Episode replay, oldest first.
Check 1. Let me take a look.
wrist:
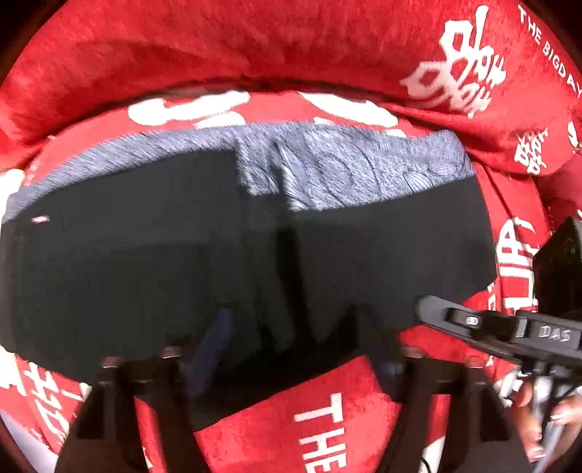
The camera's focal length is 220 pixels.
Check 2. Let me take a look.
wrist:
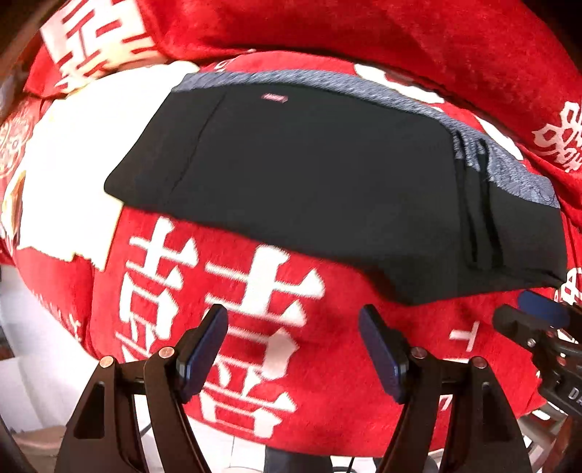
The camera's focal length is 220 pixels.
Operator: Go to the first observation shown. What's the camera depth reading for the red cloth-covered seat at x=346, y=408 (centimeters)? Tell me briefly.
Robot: 14.3 cm.
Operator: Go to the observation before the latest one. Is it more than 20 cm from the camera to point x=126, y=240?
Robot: no
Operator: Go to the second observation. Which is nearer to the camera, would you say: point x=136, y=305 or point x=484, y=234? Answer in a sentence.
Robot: It looks like point x=484, y=234 is nearer.
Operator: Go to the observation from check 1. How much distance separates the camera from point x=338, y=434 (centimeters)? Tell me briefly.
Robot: Close to 13.9 cm.
